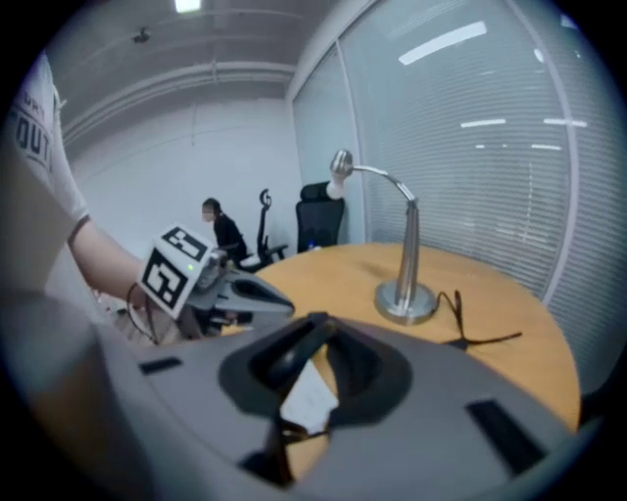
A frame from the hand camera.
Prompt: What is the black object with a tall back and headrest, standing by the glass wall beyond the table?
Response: an office chair

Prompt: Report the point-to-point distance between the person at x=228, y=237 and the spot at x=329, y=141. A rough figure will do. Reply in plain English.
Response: Between the person at x=228, y=237 and the spot at x=329, y=141, the distance is 136 centimeters.

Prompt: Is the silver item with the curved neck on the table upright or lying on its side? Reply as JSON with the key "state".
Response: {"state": "upright"}

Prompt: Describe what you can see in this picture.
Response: A fisheye view over a grey gripper shows a metal desk lamp on a round wooden table, someone's arm beside a cube with black-and-white markers, and a person in dark clothes near black office chairs in a room with glass partitions.

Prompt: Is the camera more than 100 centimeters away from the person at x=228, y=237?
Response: yes

